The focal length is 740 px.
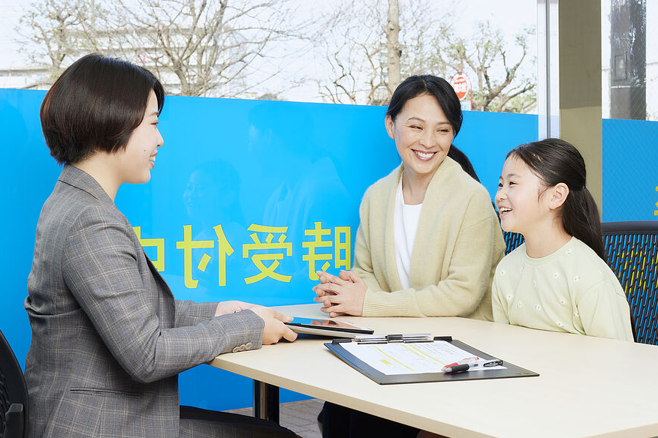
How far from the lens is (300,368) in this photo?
1357 mm

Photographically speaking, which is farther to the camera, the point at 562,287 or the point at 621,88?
the point at 621,88

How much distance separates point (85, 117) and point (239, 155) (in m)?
1.15

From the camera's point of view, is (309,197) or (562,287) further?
(309,197)

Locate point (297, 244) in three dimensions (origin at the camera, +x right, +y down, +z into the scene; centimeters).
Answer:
(-11, 9, 273)

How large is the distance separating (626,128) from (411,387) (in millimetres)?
2566

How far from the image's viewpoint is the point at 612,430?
0.94 meters

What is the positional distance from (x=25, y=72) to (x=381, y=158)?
1323mm

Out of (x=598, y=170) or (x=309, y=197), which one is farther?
(x=598, y=170)

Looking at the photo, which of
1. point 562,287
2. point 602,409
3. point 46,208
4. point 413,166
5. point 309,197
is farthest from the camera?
point 309,197

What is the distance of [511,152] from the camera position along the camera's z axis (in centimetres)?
204

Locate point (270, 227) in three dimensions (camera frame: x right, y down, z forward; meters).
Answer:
(-0.21, 0.03, 2.68)

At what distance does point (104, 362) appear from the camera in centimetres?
139

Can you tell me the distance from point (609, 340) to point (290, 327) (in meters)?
0.70

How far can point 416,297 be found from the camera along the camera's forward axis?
1988 mm

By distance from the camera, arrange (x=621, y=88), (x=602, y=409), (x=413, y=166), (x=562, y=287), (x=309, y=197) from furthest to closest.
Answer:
(x=621, y=88) > (x=309, y=197) > (x=413, y=166) > (x=562, y=287) > (x=602, y=409)

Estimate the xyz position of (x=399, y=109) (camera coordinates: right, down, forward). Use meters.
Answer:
(0.23, -0.36, 2.42)

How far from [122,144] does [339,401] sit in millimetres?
719

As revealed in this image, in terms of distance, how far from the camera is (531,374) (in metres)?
1.26

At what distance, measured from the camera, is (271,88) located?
9.00 feet

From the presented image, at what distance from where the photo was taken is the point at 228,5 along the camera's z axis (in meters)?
2.75

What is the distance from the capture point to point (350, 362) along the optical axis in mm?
1374

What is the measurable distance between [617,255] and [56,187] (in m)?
1.46
